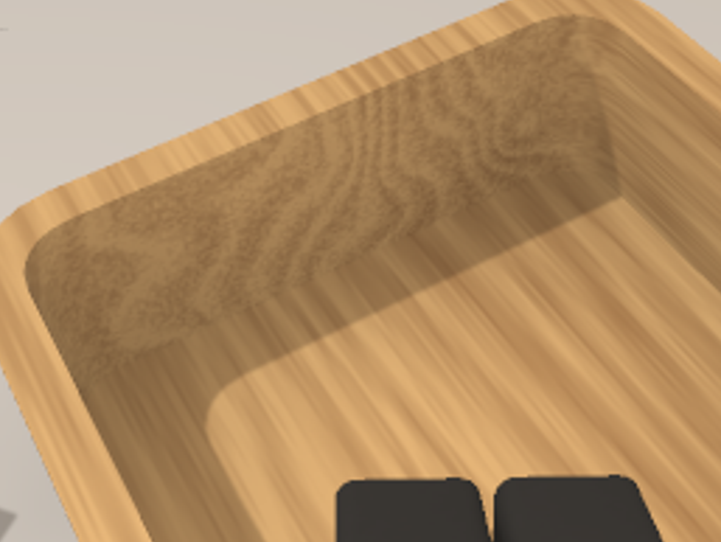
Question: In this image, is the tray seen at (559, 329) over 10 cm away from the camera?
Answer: yes

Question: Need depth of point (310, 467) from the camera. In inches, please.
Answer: about 8.0 in

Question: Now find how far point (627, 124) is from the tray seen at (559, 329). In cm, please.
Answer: about 3.6 cm

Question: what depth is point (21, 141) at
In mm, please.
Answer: about 263 mm

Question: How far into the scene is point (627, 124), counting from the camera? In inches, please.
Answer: about 8.8 in

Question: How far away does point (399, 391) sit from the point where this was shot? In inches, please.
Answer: about 8.3 in

